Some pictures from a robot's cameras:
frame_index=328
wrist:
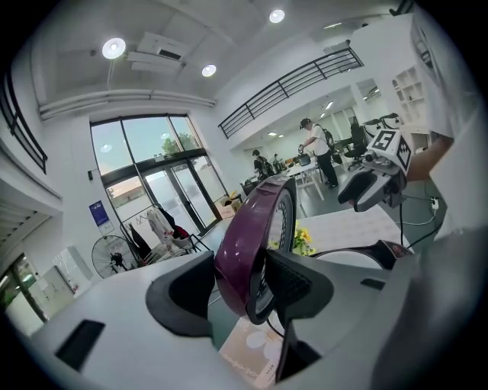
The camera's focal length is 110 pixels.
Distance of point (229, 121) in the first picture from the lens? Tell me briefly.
Its depth is about 4.6 m.
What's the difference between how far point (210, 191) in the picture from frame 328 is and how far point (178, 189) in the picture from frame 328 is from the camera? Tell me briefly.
That's about 0.9 m.
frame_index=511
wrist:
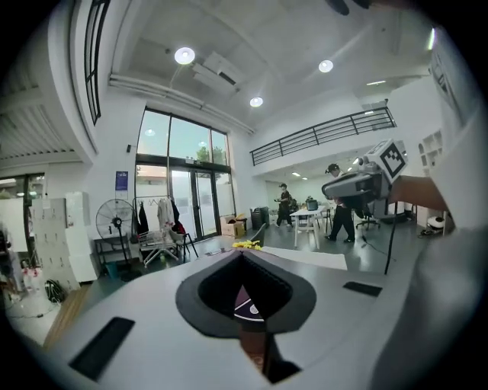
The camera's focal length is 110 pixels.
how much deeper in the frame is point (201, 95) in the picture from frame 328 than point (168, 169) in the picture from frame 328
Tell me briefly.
Just about 0.9 m.
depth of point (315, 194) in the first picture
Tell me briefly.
2.5 m, roughly.
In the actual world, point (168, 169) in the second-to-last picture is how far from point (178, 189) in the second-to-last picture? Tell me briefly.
The distance is about 0.6 m.
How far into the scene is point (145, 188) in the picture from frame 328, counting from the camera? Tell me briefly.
Somewhere near 2.4 m.
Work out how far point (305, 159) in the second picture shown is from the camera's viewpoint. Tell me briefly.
4.0 m.
